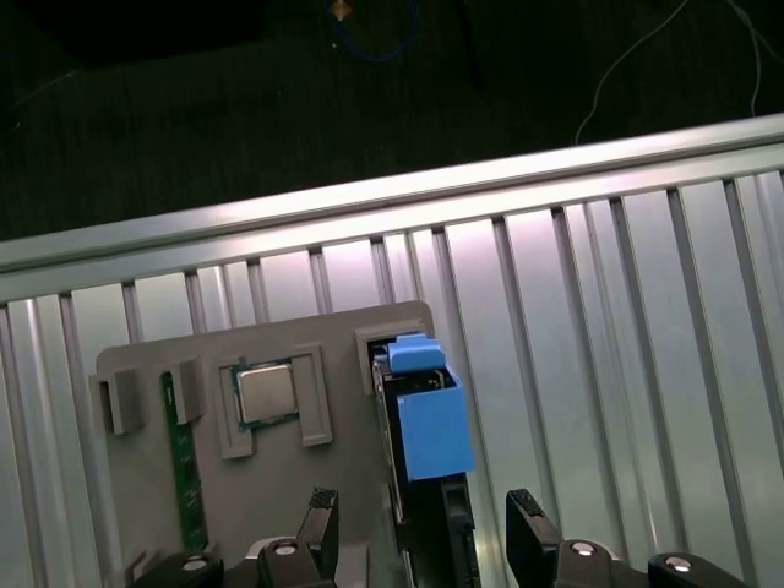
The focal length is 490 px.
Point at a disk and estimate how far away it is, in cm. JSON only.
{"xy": [423, 423], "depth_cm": 14.7}
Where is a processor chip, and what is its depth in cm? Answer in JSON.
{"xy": [270, 392], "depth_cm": 28.5}
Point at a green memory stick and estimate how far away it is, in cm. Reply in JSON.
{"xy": [185, 472], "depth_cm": 27.6}
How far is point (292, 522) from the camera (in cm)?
29.2
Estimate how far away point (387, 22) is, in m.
1.141
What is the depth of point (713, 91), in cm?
117.4
